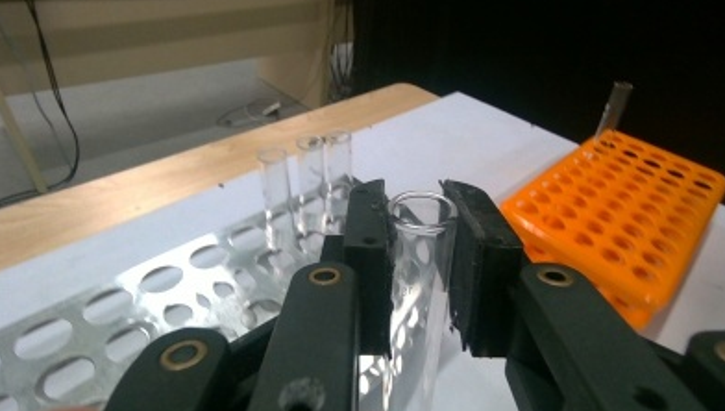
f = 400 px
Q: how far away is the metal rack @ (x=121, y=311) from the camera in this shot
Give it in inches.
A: Estimated at 6.8 in.
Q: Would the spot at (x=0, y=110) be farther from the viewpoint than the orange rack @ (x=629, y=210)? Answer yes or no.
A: yes
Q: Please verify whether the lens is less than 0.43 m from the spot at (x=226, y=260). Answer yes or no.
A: yes
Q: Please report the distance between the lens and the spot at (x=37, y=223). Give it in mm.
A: Somewhere near 338 mm.
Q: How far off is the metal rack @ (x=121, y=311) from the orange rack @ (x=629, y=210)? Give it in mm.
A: I'd say 355 mm.
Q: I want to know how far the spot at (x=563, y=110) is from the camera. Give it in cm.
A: The spot at (x=563, y=110) sits about 109.8 cm away.
